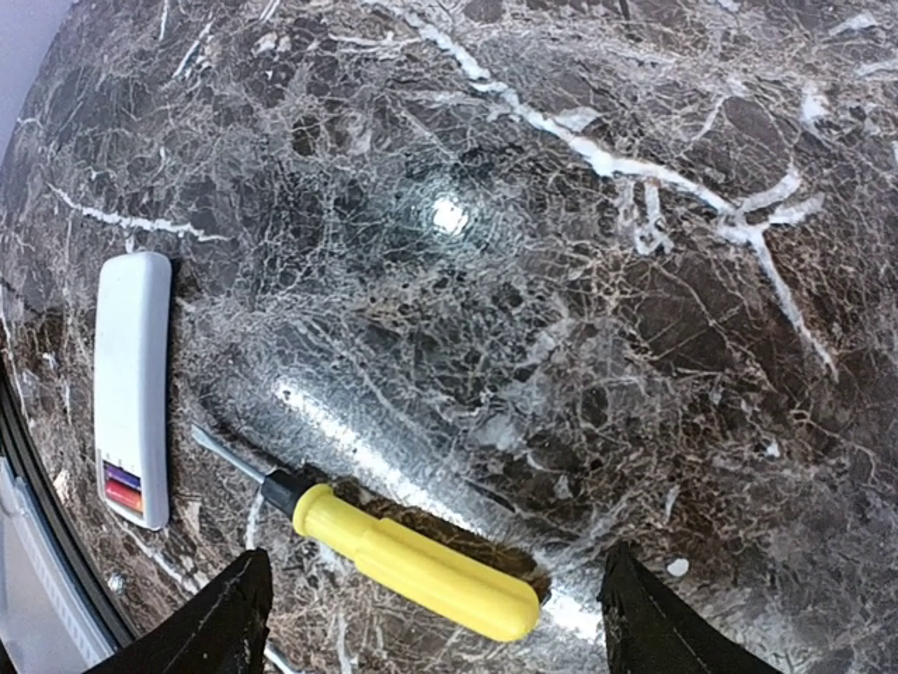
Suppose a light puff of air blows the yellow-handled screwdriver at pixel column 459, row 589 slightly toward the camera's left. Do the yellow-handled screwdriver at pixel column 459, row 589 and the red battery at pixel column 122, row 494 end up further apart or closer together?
closer together

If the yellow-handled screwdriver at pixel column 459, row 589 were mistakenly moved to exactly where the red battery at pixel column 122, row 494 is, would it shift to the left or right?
left

